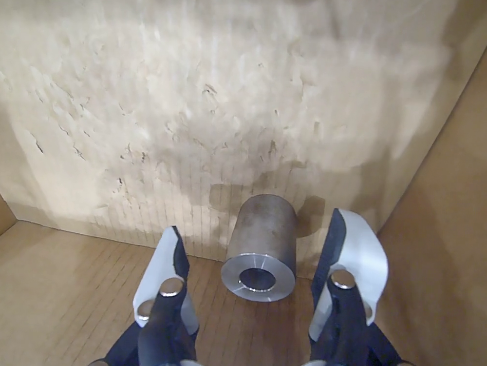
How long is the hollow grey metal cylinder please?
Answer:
approximately 6.4 centimetres
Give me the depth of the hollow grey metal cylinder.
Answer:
approximately 11.8 centimetres
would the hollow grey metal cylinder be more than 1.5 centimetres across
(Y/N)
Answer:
Y
